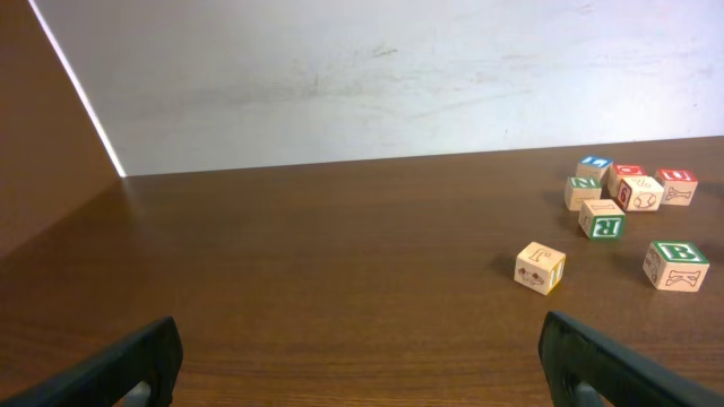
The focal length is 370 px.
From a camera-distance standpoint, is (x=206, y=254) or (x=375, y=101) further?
(x=375, y=101)

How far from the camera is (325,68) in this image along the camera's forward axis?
22.44 inches

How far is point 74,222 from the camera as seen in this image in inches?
22.44

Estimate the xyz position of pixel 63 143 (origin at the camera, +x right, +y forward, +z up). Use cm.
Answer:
(-49.3, 59.5, 10.0)

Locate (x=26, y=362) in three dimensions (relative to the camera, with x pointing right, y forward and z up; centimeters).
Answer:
(-30.5, 32.9, -14.3)

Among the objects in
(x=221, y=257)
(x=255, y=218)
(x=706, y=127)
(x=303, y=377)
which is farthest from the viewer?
(x=706, y=127)

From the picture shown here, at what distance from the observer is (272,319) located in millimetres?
336

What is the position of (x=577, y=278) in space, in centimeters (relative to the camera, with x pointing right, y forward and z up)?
(19.4, 33.3, -6.8)

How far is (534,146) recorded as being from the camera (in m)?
0.597

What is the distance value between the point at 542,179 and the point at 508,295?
241 millimetres

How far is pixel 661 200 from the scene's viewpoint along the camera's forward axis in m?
0.418

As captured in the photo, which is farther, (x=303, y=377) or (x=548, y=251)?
(x=548, y=251)

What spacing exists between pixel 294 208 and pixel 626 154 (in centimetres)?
49.1

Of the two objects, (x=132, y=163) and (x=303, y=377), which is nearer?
(x=303, y=377)

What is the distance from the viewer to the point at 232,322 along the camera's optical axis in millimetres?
340

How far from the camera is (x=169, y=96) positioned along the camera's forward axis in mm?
620

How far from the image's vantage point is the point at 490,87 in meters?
0.558

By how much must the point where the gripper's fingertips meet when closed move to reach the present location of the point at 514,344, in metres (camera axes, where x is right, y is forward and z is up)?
(0.116, 0.187, -0.074)

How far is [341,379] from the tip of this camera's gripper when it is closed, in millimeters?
205

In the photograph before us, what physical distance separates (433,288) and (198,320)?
225mm

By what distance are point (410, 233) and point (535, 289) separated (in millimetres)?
149

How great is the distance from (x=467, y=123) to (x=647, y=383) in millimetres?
564

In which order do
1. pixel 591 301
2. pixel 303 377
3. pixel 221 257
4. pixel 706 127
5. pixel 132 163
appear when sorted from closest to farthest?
pixel 303 377, pixel 591 301, pixel 221 257, pixel 706 127, pixel 132 163

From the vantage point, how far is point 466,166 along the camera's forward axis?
565mm

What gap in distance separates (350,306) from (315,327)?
3.7cm

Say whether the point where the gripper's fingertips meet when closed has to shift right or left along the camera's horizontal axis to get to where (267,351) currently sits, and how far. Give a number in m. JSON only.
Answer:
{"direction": "left", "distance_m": 0.080}

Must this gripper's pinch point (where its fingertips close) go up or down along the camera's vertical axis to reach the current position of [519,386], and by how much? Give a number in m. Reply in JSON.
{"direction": "down", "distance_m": 0.092}
